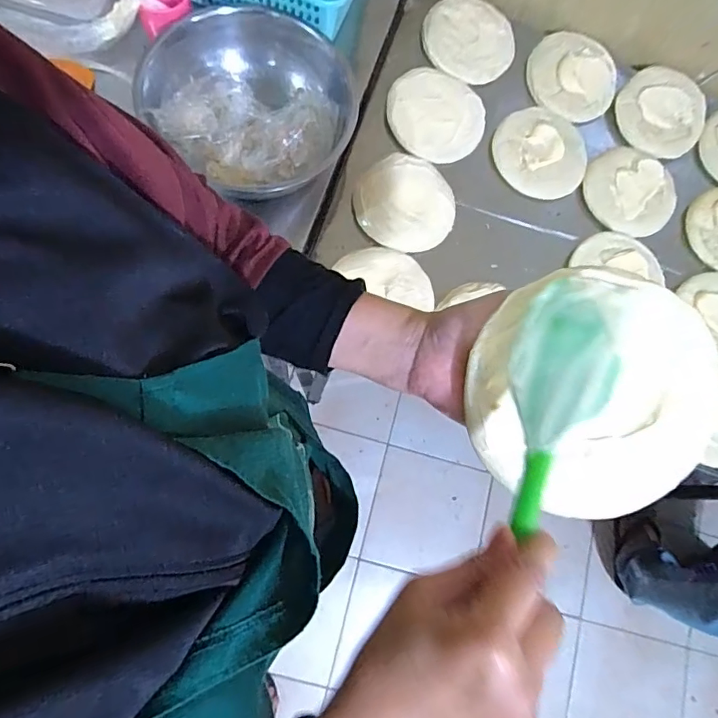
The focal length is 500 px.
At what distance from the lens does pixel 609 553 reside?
4.417 ft

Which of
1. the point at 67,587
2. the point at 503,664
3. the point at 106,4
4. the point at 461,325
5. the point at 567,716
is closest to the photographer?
the point at 67,587

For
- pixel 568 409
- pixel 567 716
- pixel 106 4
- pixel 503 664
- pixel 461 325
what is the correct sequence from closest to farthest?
pixel 503 664
pixel 568 409
pixel 461 325
pixel 106 4
pixel 567 716

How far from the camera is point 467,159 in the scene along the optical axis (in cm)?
74.9

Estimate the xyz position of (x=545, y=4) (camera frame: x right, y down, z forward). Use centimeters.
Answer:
(29.1, -55.4, 78.6)

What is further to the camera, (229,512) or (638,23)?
(638,23)

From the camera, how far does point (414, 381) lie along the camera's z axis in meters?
0.332

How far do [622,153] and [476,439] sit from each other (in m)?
0.676

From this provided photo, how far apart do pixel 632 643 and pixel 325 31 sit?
148.3 centimetres

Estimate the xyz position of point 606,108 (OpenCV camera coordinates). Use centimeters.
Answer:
(39.5, -39.9, 80.2)

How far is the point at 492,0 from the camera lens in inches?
31.75

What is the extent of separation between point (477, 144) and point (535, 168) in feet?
0.309

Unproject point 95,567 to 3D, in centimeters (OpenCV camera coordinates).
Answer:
(-9.5, 7.6, 18.2)

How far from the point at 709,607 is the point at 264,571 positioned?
1.024m

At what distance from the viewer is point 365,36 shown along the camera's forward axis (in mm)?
750

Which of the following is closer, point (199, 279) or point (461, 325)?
point (199, 279)

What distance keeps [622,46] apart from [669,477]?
0.797 meters

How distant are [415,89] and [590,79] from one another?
286 millimetres

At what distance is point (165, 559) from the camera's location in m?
0.205

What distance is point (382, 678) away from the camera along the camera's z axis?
226mm

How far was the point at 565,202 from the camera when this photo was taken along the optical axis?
2.476ft

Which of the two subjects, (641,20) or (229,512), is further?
(641,20)

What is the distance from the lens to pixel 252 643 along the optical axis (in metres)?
0.228
